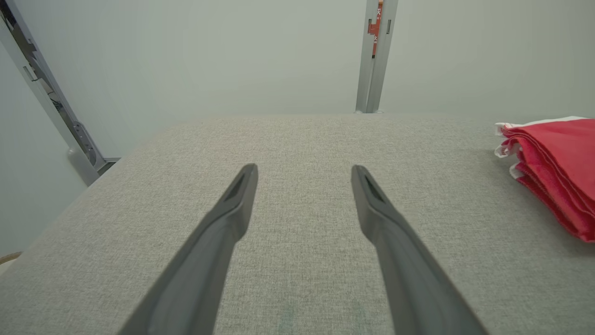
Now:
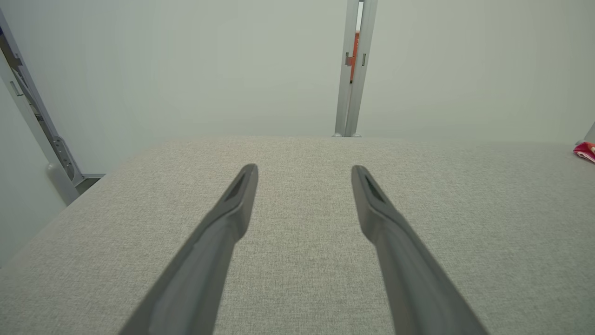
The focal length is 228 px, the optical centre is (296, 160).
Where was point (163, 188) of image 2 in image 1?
[178, 171]
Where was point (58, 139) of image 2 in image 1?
[78, 124]
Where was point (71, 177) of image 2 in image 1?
[93, 162]
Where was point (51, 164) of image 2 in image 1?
[71, 148]
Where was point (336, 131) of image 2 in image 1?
[357, 107]
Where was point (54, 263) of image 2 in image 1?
[67, 252]
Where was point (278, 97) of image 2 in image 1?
[295, 73]
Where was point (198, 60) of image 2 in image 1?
[209, 35]
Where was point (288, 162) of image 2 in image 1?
[309, 141]
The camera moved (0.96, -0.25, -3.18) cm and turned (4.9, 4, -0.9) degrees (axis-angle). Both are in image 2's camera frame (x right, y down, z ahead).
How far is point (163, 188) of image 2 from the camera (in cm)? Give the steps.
In image 1: (178, 171)
Lens distortion: small
With the camera's turn undone = (178, 171) rotated by (-4.9, -4, 0.9) degrees = (156, 189)
Parallax in x = 156 - 163 = -7 px, too small to triangulate
Estimated depth ≈ 31.6 cm
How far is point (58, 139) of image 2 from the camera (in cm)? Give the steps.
In image 1: (78, 124)
Lens distortion: too large to triangulate
Estimated depth ≈ 77.7 cm
